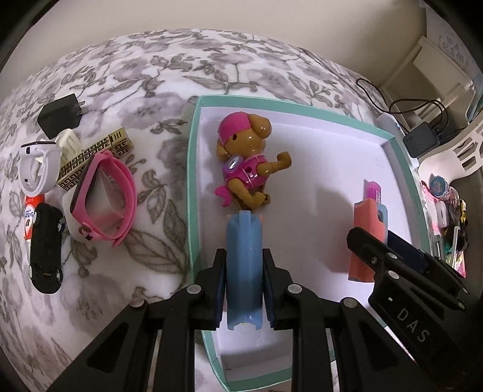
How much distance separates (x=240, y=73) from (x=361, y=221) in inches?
9.12

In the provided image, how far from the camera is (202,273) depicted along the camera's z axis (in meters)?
0.094

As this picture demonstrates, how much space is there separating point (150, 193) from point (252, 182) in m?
0.081

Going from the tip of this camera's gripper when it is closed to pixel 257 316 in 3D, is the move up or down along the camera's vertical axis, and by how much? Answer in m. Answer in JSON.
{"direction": "down", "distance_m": 0.026}

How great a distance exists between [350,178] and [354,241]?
0.308 ft

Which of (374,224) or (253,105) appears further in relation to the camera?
(253,105)

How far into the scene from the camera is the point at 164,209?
13.5 centimetres

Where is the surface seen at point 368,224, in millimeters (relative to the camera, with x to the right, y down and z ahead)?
(101, 14, 121)

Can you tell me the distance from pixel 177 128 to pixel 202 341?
0.184 m

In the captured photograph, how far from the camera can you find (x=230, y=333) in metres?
0.114

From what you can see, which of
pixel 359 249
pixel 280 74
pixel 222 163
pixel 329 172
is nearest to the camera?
pixel 359 249

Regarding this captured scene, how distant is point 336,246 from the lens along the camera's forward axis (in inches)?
5.97

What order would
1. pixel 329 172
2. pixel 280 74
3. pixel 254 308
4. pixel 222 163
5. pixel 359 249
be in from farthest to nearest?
1. pixel 280 74
2. pixel 329 172
3. pixel 222 163
4. pixel 359 249
5. pixel 254 308

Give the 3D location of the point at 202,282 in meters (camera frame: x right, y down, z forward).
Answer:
(-0.019, 0.038, 0.087)

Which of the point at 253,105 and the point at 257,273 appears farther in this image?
the point at 253,105

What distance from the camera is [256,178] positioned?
128 millimetres

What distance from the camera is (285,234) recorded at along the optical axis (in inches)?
5.71

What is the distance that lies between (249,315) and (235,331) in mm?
43

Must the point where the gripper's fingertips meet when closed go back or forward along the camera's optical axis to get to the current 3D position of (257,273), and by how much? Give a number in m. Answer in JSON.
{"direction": "back", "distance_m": 0.035}

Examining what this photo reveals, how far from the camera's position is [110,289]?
0.347 ft

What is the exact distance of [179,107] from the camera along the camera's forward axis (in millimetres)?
168

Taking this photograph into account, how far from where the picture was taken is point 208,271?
0.094m

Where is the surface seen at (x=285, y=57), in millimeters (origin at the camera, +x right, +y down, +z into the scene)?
(84, -281, 255)

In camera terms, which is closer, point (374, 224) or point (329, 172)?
point (374, 224)

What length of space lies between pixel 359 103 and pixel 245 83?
0.771 feet

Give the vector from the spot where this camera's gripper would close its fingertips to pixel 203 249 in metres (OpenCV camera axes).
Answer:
(-0.027, -0.005, 0.000)

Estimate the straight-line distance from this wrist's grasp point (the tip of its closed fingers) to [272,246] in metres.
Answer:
0.027
